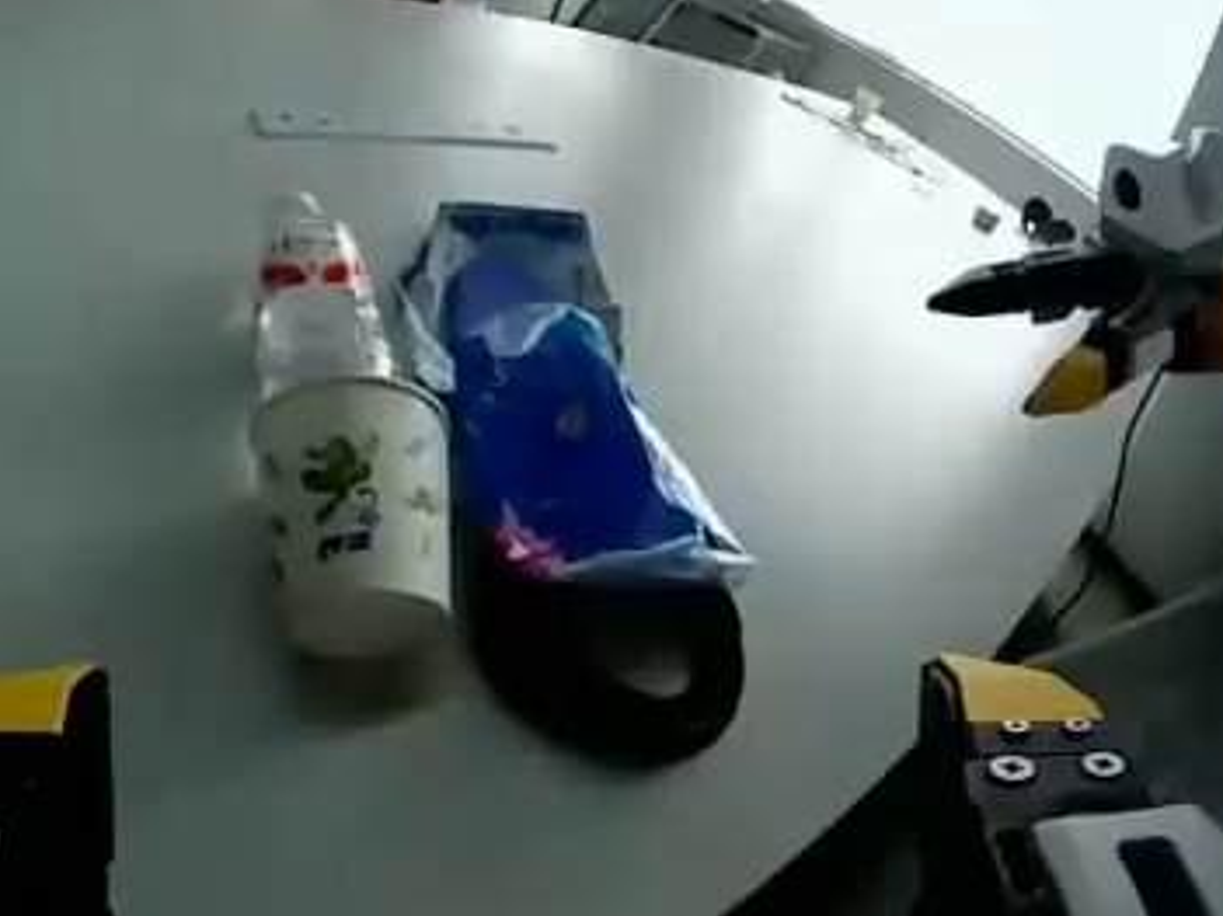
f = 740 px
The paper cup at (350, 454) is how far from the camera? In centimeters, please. Maybe 22.9 cm.
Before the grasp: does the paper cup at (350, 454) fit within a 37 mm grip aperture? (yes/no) no
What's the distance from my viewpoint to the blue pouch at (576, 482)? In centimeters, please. Maybe 27.7 cm.
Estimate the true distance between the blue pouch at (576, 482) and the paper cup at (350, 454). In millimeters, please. Approximately 92 mm.
